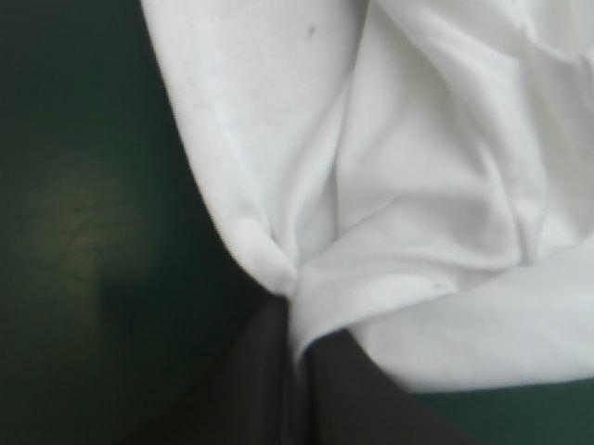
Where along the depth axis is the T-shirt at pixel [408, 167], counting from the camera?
about 11 cm
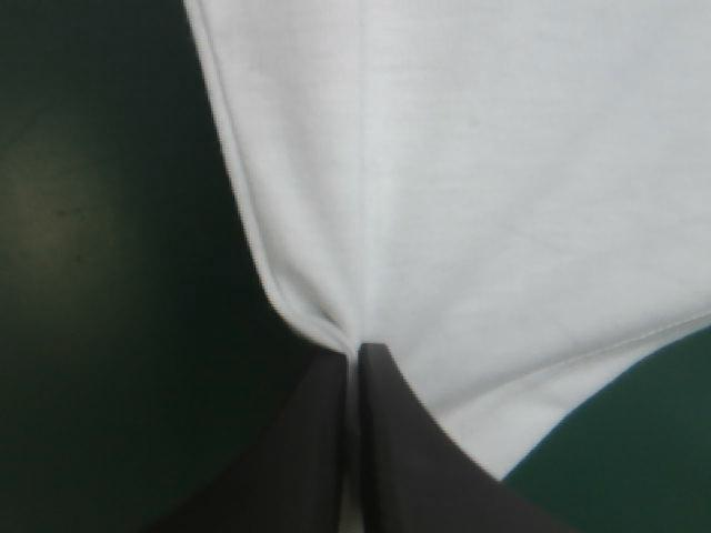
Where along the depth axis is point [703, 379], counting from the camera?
about 19 cm
